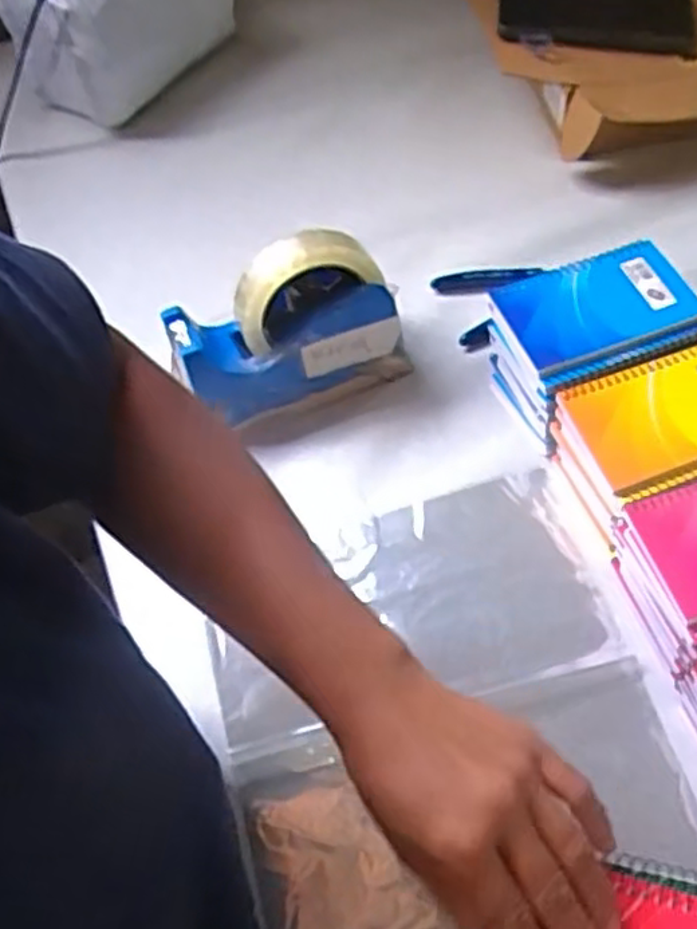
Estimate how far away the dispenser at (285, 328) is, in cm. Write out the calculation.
Endpoints: (171, 369), (395, 296)
True span ≈ 16.3 cm
Span in the image = √((395 − 171)² + (369 − 296)²) = 236 px
Focal length ≈ 810 px
Depth = focal length × true span ÷ span in the image = 810 × 16.3 ÷ 236 = 55.9 cm
